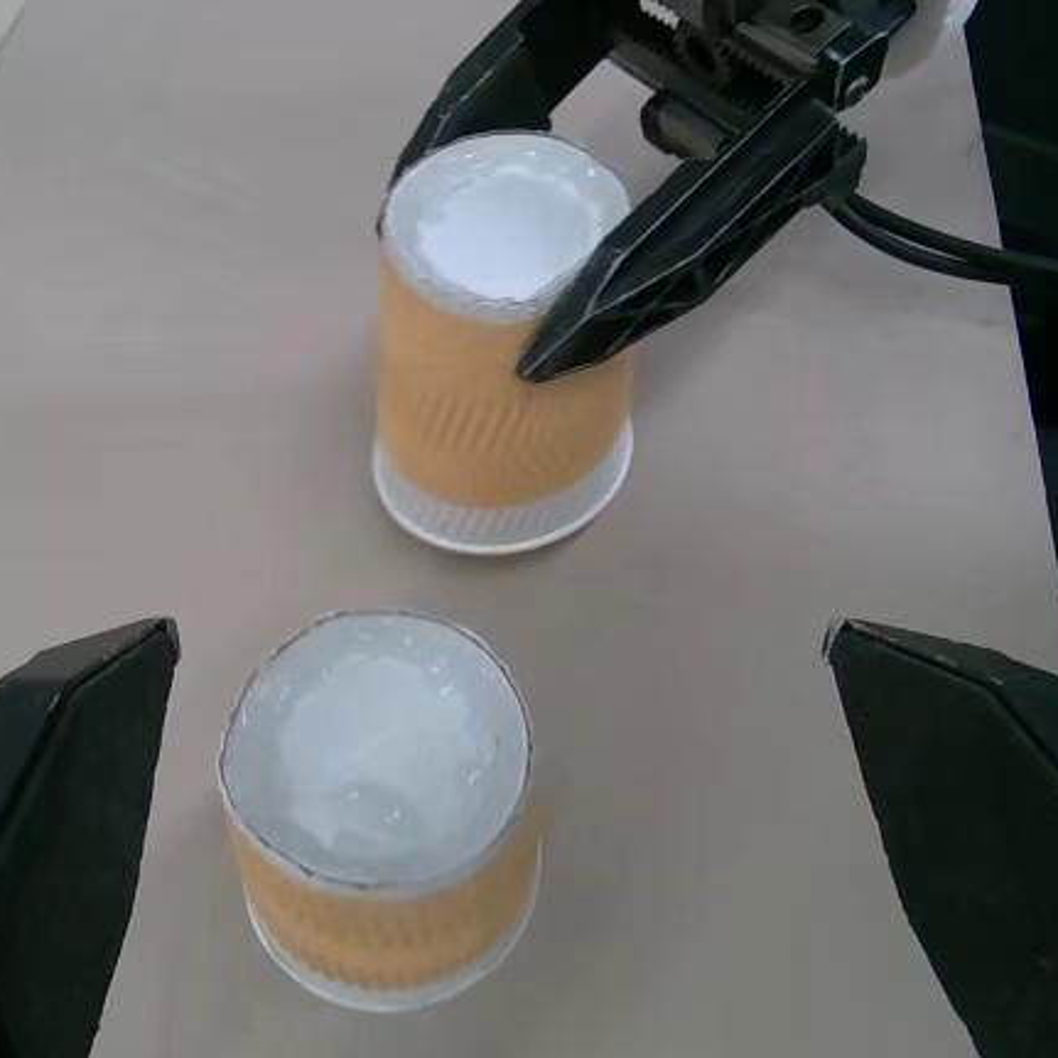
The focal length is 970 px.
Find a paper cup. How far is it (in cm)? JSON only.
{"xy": [376, 749], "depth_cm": 16.5}
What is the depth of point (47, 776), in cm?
6.9
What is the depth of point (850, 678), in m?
0.100
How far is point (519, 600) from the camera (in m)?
0.264
